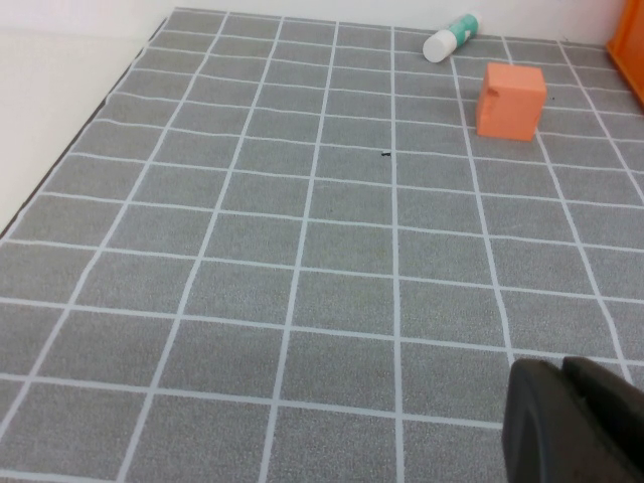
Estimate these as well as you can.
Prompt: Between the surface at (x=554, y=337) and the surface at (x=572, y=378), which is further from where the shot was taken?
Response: the surface at (x=554, y=337)

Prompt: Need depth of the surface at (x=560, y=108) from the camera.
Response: 45.4 cm from the camera.

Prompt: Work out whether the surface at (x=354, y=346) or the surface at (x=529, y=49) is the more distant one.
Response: The farther one is the surface at (x=529, y=49).

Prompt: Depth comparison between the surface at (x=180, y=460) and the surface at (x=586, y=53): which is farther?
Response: The surface at (x=586, y=53) is the farther one.

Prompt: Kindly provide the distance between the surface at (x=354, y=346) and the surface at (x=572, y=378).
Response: Roughly 17.6 cm in a straight line.

